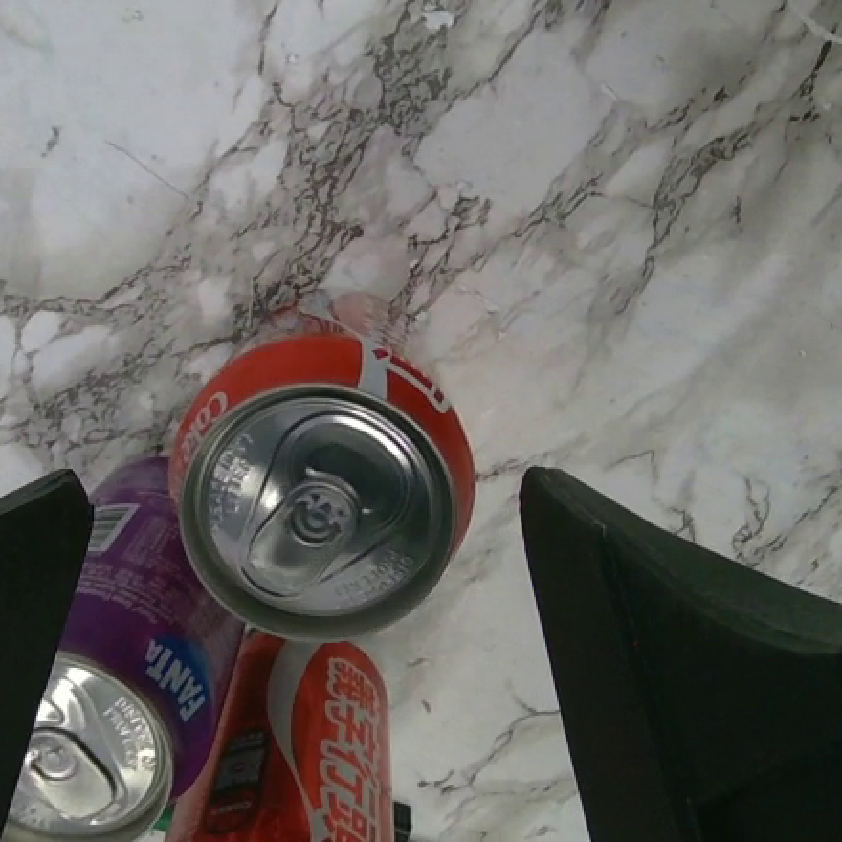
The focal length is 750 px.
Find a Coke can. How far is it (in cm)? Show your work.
Location: (322, 460)
Endpoints: (237, 355), (405, 613)
Size in the image = √((405 - 237)² + (613 - 355)²) = 308 px
Actual size ≈ 6.3 cm
Distance = focal length · actual size / size in the image = 750 · 6.3 / 308 = 15.3 cm
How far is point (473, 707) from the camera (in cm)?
28.7
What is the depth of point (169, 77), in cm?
23.5
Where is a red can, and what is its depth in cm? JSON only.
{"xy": [297, 770], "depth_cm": 20.3}
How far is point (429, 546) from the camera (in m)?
0.15
